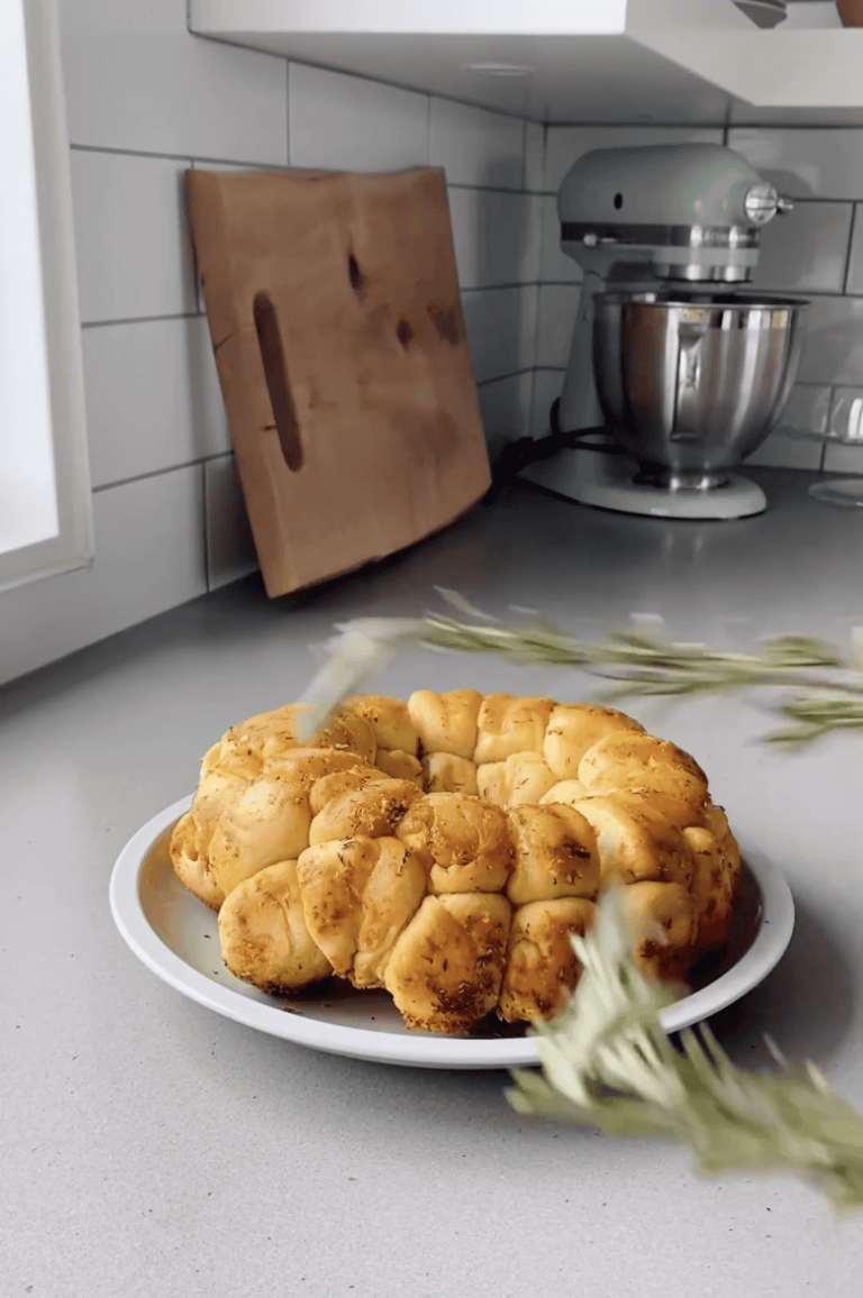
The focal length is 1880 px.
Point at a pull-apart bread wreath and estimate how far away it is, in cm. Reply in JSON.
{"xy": [451, 849], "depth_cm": 88.4}
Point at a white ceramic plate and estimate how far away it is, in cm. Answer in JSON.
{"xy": [350, 1009], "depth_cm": 91.3}
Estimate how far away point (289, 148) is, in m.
1.486
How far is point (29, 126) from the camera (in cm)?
123.2
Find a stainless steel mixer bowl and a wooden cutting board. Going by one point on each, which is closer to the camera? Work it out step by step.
Stainless steel mixer bowl: at (695, 377), depth ≈ 167.7 cm
Wooden cutting board: at (338, 363), depth ≈ 147.6 cm
Depths: 147.6 < 167.7
Closer to the camera: wooden cutting board
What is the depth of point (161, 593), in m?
1.410
